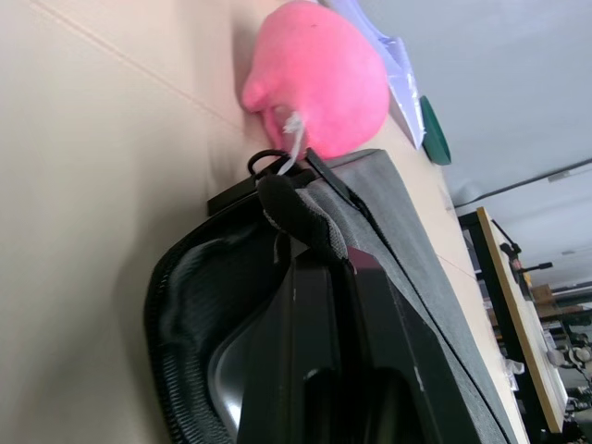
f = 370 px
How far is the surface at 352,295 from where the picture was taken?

Approx. 2.8 inches.

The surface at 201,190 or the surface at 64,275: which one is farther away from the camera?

The surface at 201,190.

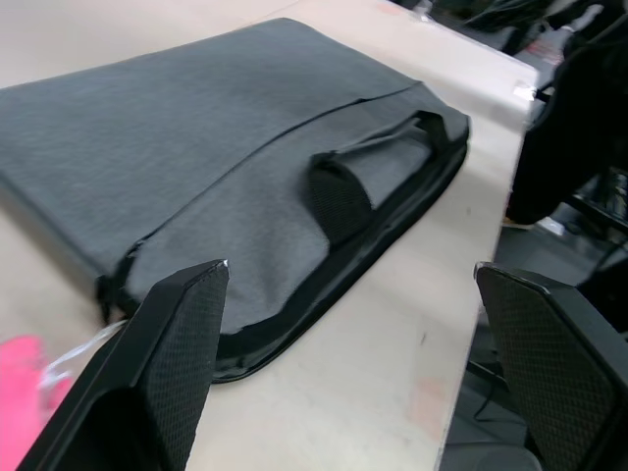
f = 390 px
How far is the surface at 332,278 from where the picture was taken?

Approx. 9.6 inches.

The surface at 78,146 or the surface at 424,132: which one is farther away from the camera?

The surface at 424,132.

